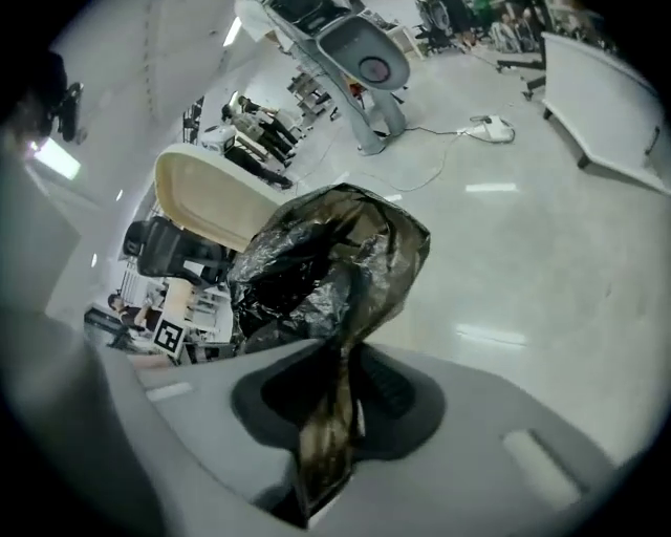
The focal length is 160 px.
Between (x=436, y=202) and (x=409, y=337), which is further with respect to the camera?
(x=436, y=202)

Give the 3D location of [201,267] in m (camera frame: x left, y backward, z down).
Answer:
(1.103, -1.056, 0.020)

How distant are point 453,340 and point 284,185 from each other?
7.283 feet

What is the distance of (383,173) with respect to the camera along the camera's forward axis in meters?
0.828

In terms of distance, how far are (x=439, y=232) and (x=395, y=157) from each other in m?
0.601

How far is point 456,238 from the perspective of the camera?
0.460 meters

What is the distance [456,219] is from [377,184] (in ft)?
1.626

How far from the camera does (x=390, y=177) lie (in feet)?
2.546

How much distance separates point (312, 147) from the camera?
2.108 metres

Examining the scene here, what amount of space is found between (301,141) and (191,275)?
3687 mm

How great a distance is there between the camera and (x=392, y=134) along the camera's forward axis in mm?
898

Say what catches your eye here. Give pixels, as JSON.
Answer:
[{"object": "bag", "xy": [326, 262]}]

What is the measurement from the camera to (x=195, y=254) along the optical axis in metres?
1.024

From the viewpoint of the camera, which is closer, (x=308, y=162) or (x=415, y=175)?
(x=415, y=175)

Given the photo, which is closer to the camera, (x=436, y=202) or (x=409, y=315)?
(x=409, y=315)

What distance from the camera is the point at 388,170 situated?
807 millimetres

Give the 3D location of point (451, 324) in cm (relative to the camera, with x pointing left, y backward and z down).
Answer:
(-32.5, -38.2, 16.9)

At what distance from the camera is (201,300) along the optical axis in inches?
85.39
